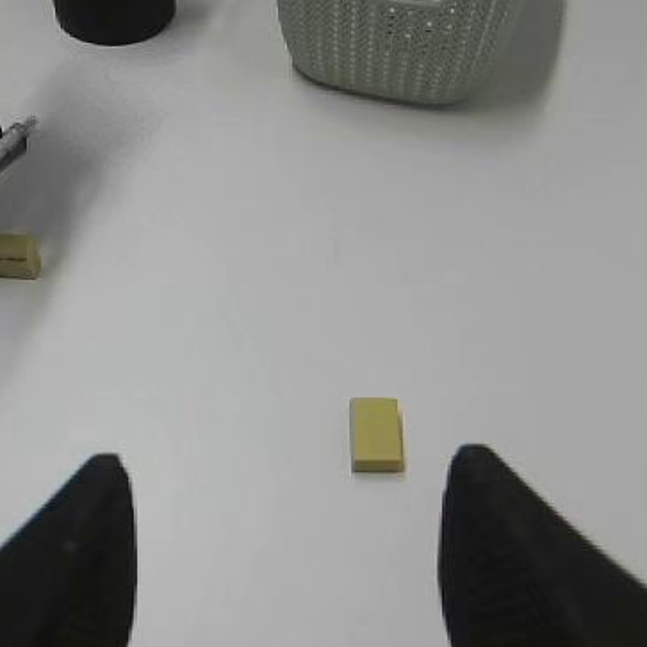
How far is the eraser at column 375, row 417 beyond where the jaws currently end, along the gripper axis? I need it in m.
0.232

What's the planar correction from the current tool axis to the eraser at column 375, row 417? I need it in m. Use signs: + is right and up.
(0.040, -0.117)

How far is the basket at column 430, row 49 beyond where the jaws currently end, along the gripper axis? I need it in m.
0.408

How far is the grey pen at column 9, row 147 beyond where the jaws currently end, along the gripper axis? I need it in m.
0.392

